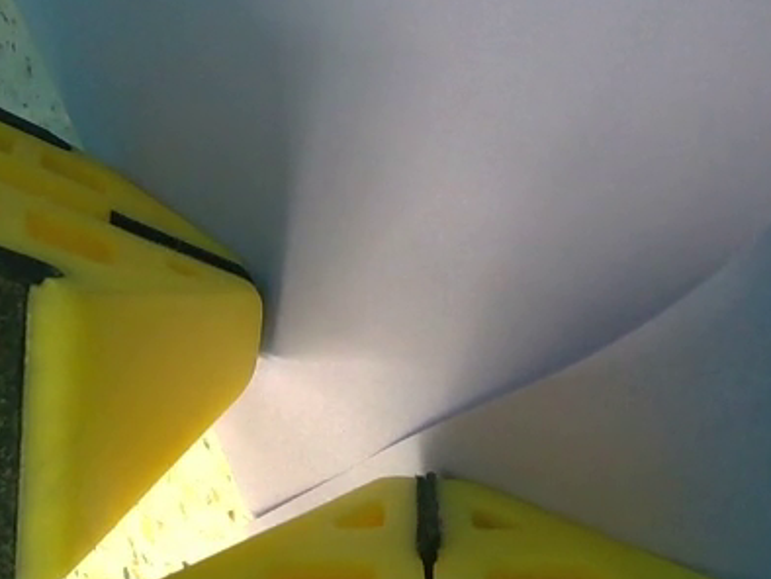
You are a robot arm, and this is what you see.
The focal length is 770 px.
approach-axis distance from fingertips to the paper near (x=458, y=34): 0.021 m
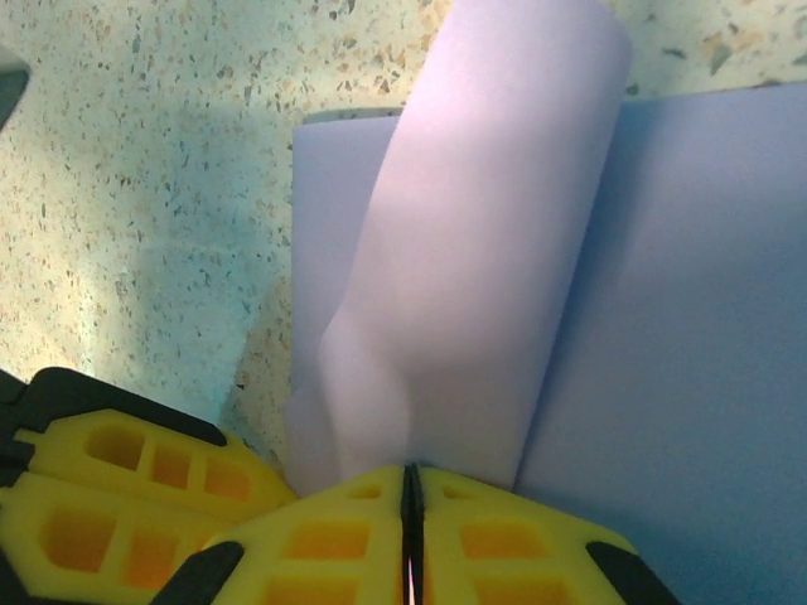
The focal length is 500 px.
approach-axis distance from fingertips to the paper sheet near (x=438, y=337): 0.008 m
